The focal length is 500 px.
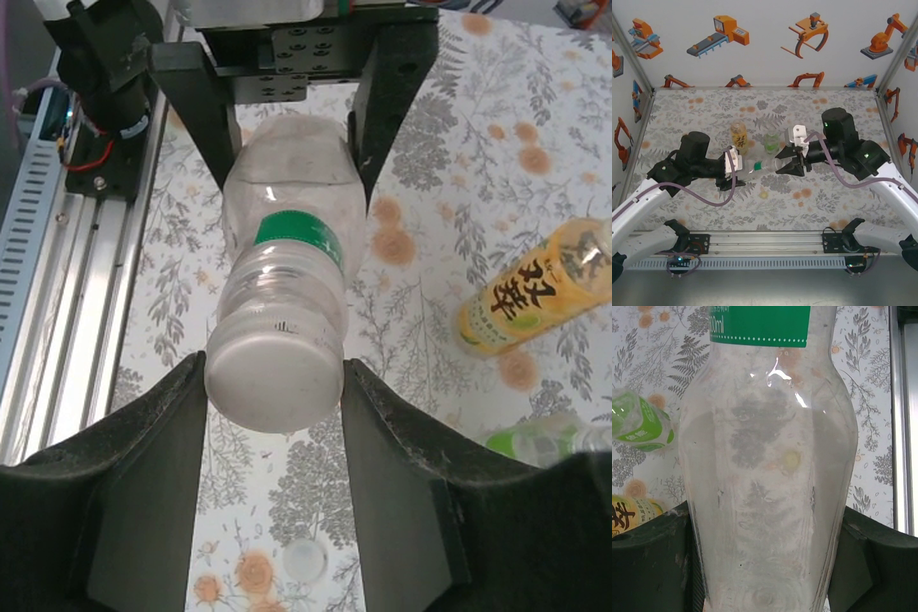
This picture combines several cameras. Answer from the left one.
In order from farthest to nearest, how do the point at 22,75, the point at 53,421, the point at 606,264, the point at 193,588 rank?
the point at 22,75
the point at 53,421
the point at 193,588
the point at 606,264

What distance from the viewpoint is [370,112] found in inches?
8.32

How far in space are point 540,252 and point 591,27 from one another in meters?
0.605

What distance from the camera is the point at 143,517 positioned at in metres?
0.077

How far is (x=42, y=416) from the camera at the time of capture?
1.361 feet

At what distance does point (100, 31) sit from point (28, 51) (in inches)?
8.79

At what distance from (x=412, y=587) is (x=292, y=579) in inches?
14.83

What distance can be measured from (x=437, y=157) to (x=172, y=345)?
1.197ft

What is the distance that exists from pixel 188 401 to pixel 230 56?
0.172m

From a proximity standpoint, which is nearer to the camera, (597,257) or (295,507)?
(597,257)

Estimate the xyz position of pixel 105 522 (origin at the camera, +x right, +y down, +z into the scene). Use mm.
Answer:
(-25, 27, 60)

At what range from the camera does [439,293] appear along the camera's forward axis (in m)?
0.518

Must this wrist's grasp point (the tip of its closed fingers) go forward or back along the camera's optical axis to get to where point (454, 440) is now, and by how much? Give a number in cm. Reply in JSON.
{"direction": "back", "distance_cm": 6.2}

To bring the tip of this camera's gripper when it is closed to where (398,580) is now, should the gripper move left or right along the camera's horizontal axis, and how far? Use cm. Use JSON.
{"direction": "right", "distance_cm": 2.4}

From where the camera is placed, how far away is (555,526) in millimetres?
42

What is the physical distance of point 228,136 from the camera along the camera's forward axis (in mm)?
221

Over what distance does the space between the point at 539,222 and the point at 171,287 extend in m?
0.407

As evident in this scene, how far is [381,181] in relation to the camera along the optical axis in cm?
55.6

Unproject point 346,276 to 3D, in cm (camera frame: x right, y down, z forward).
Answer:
(1.6, -1.1, 19.9)

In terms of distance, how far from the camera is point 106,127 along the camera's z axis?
0.491m

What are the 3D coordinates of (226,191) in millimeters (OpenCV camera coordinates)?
(-34, -48, 210)

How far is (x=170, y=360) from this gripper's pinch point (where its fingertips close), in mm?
323

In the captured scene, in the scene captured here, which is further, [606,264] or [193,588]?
[193,588]

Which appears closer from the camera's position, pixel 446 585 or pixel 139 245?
pixel 446 585

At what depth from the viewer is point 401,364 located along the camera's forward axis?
1.590ft

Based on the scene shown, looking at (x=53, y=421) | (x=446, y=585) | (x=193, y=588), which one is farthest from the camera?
(x=53, y=421)

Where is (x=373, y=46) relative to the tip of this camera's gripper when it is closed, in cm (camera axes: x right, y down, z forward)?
(3.6, -12.0, 4.8)
